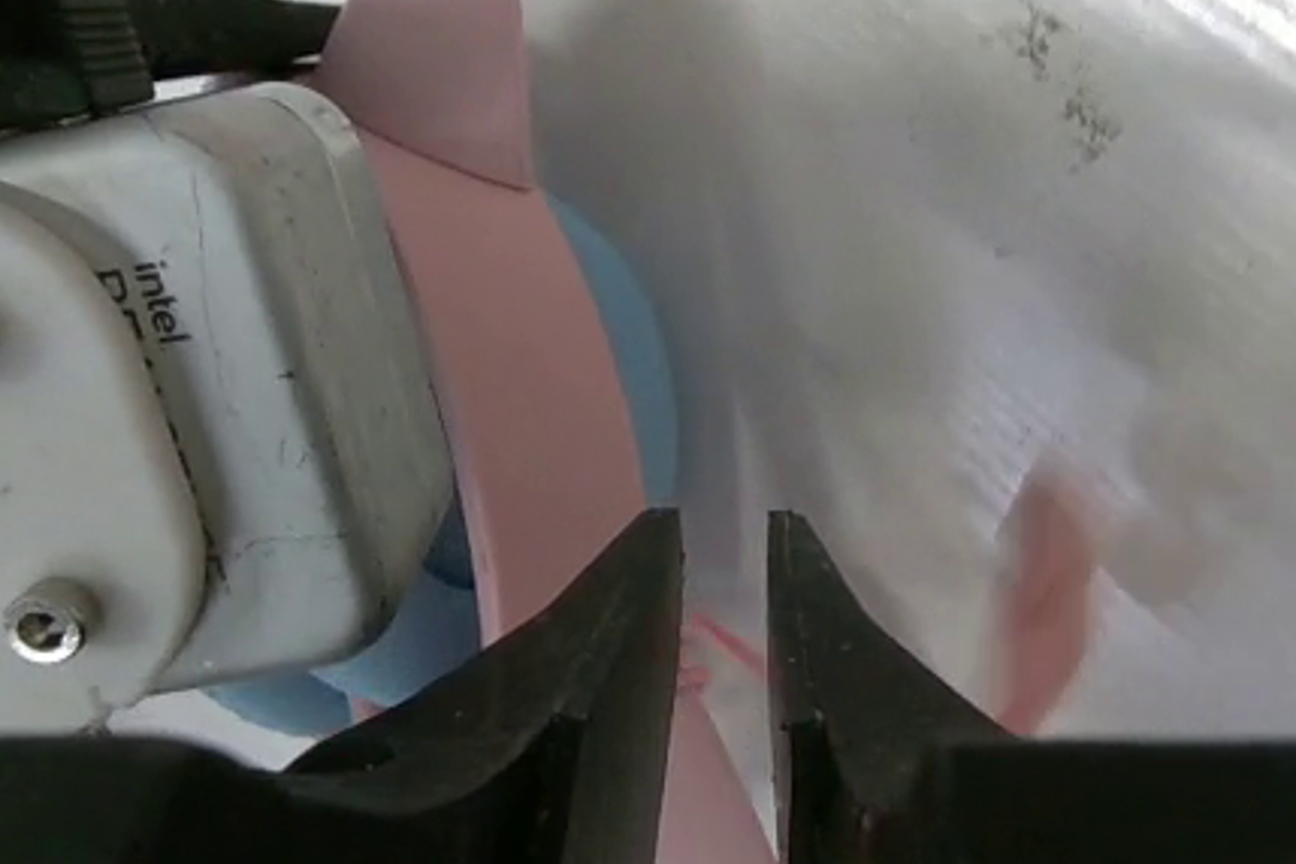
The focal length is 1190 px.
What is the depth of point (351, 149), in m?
0.15
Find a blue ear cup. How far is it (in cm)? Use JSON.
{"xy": [427, 638], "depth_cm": 18.5}
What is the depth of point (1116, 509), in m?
0.18
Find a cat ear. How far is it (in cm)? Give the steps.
Pixel: (427, 40)
Edge pixels: (336, 26), (520, 15)
Size in the image = √((520 - 336)² + (26 - 15)²) = 184 px
Physical size ≈ 2.9 cm
Depth = focal length · physical size / size in the image = 1190 · 2.9 / 184 = 18.8 cm
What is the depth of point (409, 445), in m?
0.15
